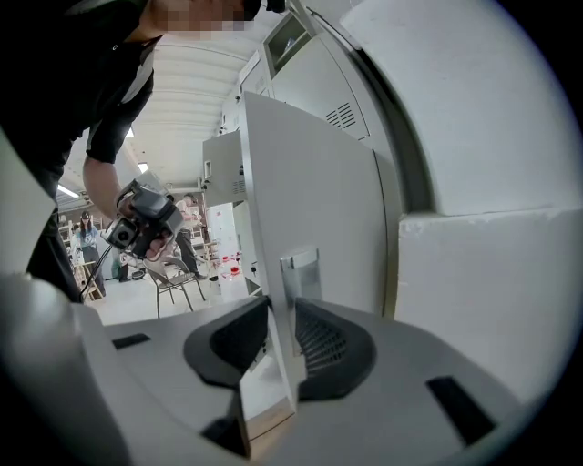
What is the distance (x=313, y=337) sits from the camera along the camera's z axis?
0.082 metres

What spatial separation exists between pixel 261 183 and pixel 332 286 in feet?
0.407

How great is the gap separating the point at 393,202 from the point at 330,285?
0.207 meters

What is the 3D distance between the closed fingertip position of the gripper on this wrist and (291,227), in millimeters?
58

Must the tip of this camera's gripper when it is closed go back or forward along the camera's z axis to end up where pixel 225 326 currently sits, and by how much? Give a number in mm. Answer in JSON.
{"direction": "back", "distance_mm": 46}

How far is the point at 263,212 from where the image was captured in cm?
10.7

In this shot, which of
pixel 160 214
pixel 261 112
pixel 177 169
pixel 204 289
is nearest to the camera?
pixel 261 112

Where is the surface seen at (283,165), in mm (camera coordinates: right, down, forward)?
(-3, -58, 114)

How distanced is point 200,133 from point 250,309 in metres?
3.526

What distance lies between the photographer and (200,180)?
4308mm

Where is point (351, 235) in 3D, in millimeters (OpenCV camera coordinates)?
(75, 5, 155)

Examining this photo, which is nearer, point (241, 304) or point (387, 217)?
point (241, 304)

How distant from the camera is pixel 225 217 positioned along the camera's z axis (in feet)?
6.365

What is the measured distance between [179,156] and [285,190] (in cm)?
422.3

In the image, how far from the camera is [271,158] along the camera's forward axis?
0.109 m

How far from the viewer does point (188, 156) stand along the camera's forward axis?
286.4 cm

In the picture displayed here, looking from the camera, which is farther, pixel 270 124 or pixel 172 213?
pixel 172 213

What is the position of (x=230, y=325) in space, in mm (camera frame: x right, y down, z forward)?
(-31, 52, 64)

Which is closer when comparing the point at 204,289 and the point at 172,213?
the point at 172,213

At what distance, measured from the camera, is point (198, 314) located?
0.067 metres

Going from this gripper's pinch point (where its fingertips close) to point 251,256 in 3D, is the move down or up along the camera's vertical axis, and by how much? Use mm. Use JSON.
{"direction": "down", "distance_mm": 87}

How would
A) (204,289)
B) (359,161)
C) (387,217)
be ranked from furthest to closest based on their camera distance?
1. (204,289)
2. (387,217)
3. (359,161)

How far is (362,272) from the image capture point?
170mm

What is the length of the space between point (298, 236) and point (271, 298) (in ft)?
0.188

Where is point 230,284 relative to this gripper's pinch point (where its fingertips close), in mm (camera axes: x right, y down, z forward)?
(-439, 362, 881)

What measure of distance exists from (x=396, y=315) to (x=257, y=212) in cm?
25.2

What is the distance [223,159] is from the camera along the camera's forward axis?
68.9 cm
